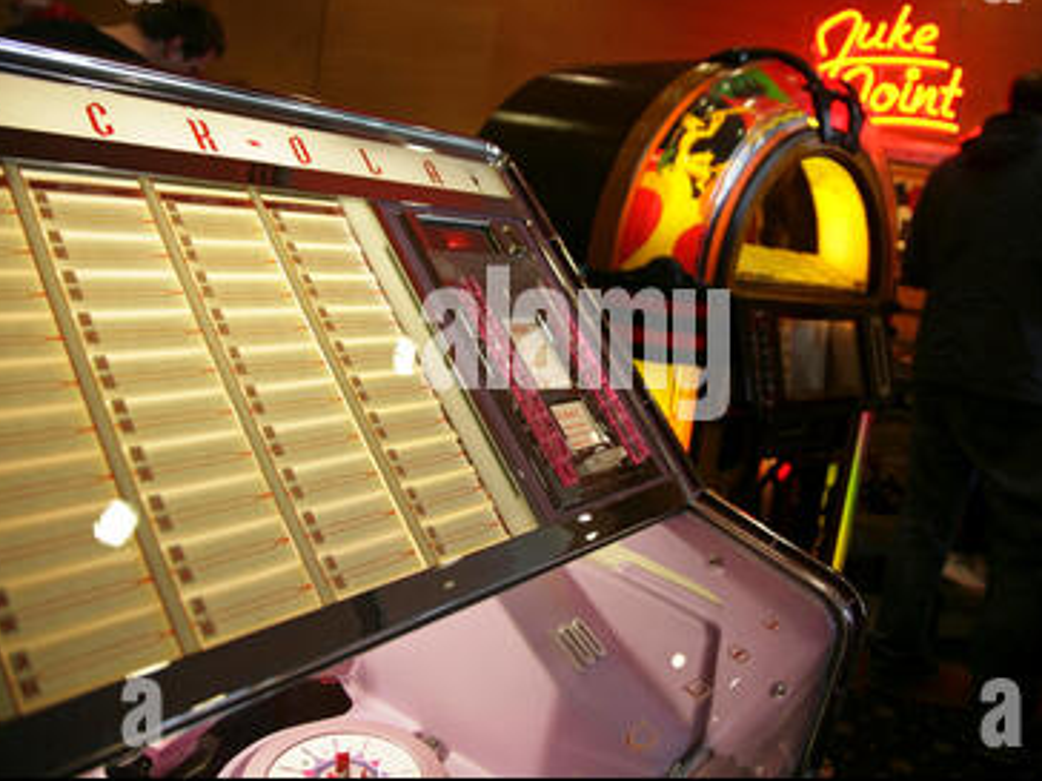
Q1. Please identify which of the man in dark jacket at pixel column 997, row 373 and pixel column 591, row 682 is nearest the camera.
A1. pixel column 591, row 682

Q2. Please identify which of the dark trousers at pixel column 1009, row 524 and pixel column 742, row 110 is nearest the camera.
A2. pixel column 742, row 110

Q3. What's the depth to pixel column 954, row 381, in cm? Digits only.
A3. 299.1

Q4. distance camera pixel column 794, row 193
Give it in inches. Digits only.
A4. 124.9

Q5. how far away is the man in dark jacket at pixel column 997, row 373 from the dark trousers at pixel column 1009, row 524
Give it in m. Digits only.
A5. 0.436

